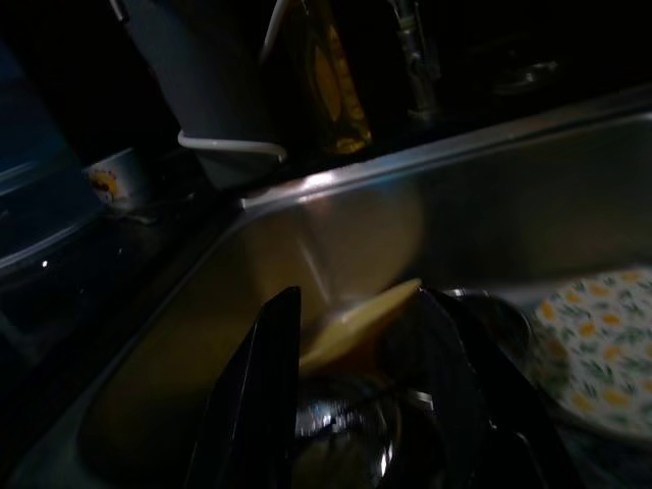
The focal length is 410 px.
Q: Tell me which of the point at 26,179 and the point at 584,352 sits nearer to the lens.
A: point at 584,352
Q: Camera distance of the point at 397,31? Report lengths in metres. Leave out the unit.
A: 0.434
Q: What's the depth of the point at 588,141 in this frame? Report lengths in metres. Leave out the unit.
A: 0.384
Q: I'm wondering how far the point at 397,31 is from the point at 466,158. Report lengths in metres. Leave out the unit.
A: 0.153
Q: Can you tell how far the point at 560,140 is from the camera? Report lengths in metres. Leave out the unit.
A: 0.391
